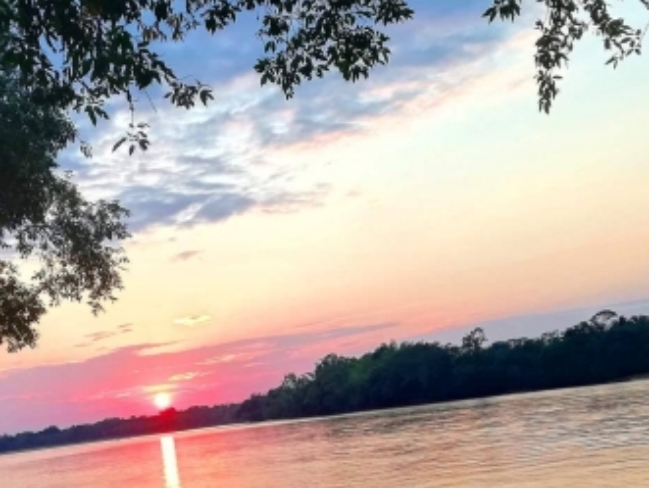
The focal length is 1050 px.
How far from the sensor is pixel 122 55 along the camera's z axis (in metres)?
9.87

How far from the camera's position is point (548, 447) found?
2139 inches

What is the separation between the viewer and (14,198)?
972 inches

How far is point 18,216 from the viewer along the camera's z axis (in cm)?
2510

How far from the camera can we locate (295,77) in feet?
36.7

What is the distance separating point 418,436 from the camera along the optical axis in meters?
80.5

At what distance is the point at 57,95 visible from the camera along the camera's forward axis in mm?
10258

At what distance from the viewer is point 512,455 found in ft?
173
